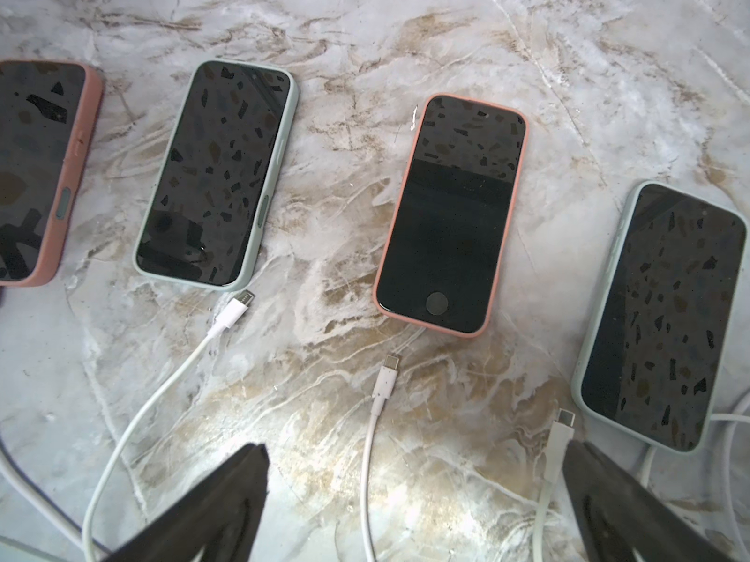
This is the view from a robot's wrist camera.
Do we move right or left to line up with the loose white plug near (x=234, y=306)? -> That's left.
find the forward offset of the loose white plug near (x=234, y=306) from the fingertips along the gripper's axis -> Still 109 millimeters.
